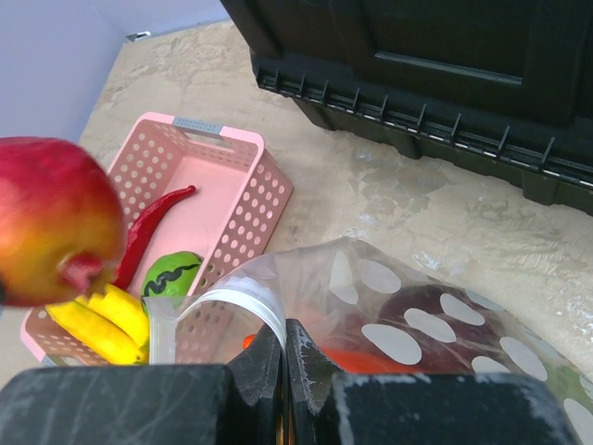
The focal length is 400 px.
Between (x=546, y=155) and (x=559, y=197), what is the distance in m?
0.096

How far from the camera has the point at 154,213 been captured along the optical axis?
1.666 ft

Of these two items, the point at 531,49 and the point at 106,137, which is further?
the point at 106,137

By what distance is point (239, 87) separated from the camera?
21.89 inches

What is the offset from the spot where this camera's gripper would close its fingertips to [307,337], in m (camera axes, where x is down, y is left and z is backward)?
(-0.004, -0.008, 0.029)

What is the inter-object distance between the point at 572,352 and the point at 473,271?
3.43 inches

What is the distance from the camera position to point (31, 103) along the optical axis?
64.8cm

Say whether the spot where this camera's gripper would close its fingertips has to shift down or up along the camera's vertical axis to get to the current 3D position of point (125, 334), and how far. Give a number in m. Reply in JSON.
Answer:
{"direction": "down", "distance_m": 0.086}

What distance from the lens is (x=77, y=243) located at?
158 mm

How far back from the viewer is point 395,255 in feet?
1.211

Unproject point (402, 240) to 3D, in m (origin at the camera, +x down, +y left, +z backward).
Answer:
(0.017, -0.098, -0.372)

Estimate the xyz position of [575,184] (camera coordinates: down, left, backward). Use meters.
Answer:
(-0.022, -0.157, -0.227)

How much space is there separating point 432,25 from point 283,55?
152 mm

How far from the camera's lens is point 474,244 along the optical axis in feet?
1.126

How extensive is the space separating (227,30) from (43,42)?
1.031 feet

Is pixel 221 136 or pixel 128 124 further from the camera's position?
pixel 128 124

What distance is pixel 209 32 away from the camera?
2.102ft

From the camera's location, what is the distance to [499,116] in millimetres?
244

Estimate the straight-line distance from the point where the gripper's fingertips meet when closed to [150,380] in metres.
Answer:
0.115

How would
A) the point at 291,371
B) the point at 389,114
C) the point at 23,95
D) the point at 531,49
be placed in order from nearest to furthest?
the point at 291,371 → the point at 531,49 → the point at 389,114 → the point at 23,95

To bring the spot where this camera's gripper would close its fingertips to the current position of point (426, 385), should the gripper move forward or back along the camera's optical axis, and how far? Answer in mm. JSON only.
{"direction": "back", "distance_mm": 112}

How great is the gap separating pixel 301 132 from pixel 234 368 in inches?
16.15

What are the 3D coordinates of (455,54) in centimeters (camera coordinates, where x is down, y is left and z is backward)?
(-9.5, -9.0, -22.9)

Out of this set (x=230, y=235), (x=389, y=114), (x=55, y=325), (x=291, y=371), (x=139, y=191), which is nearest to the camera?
(x=291, y=371)

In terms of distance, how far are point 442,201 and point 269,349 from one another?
0.304 m

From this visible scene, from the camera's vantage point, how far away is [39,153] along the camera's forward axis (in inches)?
6.33

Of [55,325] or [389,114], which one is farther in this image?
[55,325]
